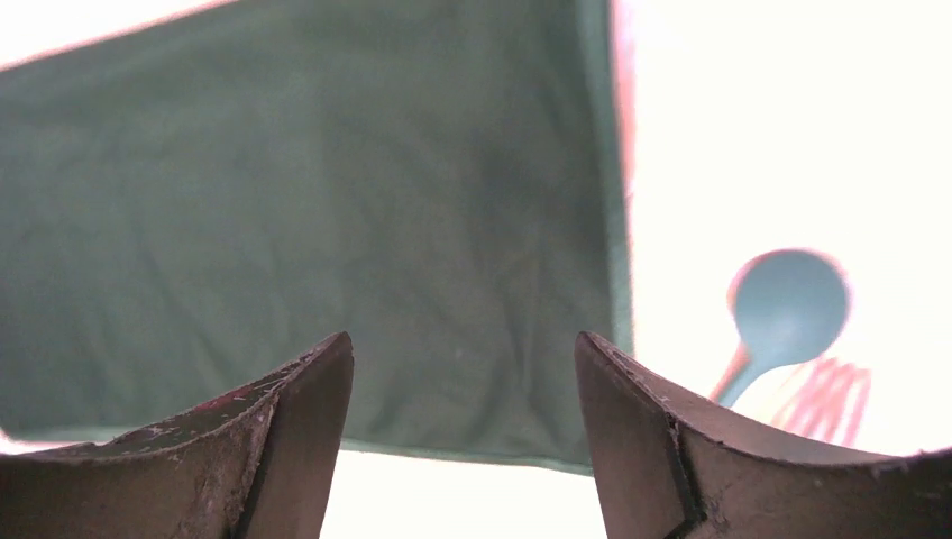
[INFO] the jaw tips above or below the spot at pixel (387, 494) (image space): above
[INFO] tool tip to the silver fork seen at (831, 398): 6.5 in
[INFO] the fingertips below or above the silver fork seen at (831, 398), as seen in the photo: above
